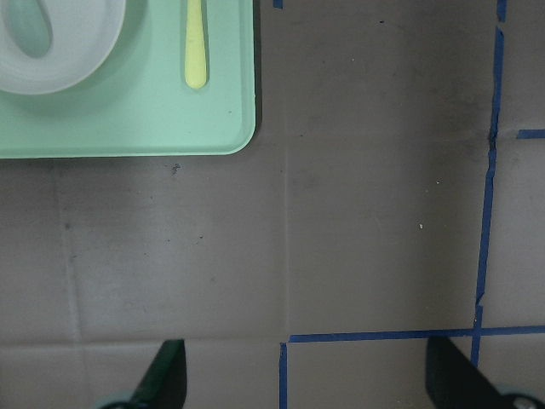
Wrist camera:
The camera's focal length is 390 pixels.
Pointing the TCP at the plate @ (86, 27) means moving it in the image up.
The remaining forward travel before the fingers are even with the plate @ (86, 27) is 267 millimetres.
The plate @ (86, 27) is positioned to the gripper's left.
